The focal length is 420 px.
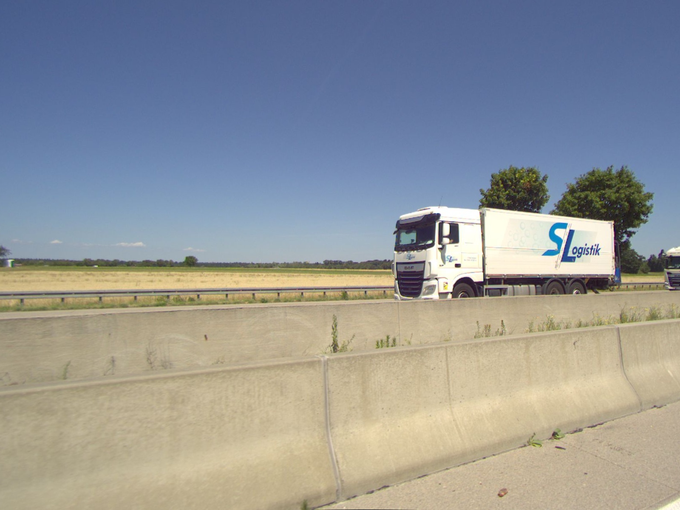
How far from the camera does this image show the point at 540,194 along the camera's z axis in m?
34.5

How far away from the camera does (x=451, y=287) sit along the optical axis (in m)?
14.6

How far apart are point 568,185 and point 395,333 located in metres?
43.2

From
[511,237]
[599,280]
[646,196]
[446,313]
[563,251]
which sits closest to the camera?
[446,313]

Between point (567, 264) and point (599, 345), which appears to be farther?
point (567, 264)

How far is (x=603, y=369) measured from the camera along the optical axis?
4.22 m

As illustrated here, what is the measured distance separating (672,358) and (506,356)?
114 inches

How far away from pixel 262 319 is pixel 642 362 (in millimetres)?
4382

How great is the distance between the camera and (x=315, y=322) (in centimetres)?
524

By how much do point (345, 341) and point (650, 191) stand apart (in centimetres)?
4548

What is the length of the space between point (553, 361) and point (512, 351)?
549 millimetres

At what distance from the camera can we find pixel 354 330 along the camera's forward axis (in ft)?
17.9

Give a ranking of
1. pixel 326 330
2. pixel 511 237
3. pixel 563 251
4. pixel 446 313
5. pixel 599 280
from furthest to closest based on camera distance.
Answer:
pixel 599 280 → pixel 563 251 → pixel 511 237 → pixel 446 313 → pixel 326 330

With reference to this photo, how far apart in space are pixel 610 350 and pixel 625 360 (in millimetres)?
210

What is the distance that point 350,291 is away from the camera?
27.9 meters

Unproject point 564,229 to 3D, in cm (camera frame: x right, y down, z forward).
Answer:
(912, -99, 1643)

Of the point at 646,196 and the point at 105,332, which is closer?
the point at 105,332

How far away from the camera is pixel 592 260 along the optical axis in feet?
56.2

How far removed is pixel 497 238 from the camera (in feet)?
48.2

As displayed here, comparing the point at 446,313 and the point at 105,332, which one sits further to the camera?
the point at 446,313

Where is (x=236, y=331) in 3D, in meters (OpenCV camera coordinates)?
(-1.15, 0.82, 4.75)

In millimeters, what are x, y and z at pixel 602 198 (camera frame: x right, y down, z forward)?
(26527, -5472, 40651)

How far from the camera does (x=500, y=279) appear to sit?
48.7 feet
